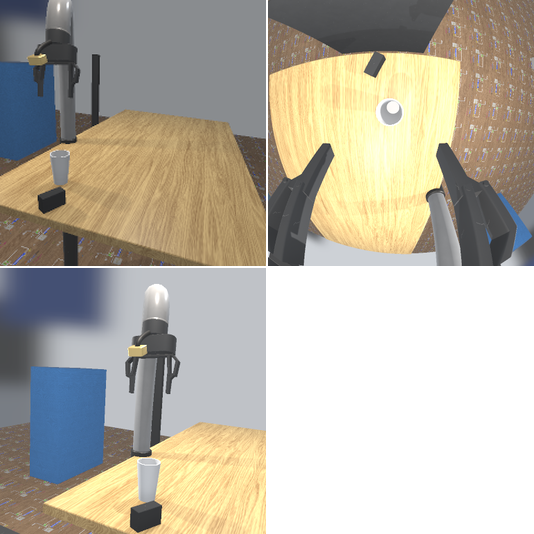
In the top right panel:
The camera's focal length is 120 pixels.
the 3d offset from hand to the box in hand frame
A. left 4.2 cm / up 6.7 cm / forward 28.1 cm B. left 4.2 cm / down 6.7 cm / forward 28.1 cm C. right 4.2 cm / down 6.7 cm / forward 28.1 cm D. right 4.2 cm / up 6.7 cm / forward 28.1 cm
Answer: A
